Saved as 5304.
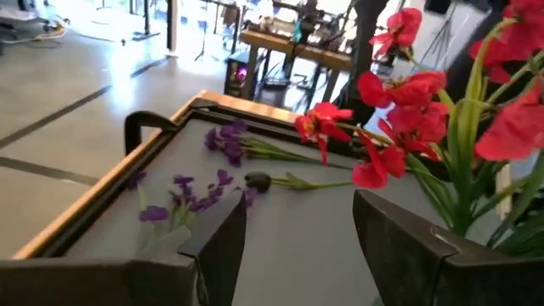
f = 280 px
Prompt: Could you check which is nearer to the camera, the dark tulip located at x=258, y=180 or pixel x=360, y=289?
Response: pixel x=360, y=289

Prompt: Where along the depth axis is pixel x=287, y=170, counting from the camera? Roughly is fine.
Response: 56cm

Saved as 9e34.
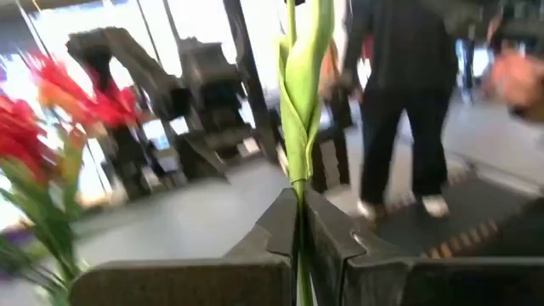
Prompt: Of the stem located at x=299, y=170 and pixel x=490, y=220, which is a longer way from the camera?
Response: pixel x=490, y=220

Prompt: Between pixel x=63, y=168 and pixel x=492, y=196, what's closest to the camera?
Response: pixel x=63, y=168

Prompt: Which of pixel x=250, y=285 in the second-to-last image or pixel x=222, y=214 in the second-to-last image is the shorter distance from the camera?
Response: pixel x=222, y=214 in the second-to-last image

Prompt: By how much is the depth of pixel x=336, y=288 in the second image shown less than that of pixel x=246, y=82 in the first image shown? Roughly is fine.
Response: 194cm

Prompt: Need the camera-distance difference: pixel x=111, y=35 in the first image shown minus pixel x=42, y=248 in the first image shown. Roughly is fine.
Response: 335cm

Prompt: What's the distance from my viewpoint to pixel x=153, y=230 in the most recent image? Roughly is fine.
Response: 57cm

